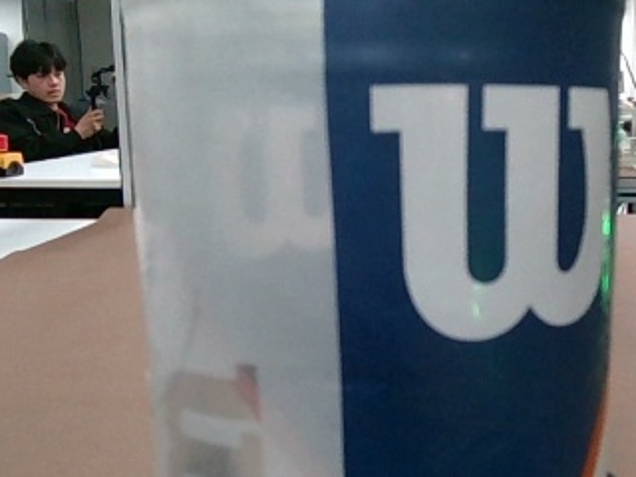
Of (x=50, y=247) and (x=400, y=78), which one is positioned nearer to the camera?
(x=400, y=78)

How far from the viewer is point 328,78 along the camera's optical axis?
0.278 feet

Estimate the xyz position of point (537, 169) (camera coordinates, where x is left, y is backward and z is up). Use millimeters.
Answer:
(-26, -88, 8)

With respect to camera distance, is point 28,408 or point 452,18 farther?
point 28,408

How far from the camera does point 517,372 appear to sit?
0.09 meters

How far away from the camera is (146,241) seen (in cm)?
10.5

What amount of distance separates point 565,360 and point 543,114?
0.03m

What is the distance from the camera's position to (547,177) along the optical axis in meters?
0.09

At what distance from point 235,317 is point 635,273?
2.609 feet

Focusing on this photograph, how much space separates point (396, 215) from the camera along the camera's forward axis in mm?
87

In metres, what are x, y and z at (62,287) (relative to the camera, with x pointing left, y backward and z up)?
(0.257, -0.842, -0.050)

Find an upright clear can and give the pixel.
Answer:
[372, 332]

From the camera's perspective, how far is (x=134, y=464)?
1.408 feet

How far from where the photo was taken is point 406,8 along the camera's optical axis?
82 millimetres

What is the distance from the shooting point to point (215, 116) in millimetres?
91

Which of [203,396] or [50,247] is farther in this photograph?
[50,247]

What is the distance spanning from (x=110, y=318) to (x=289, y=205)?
653mm
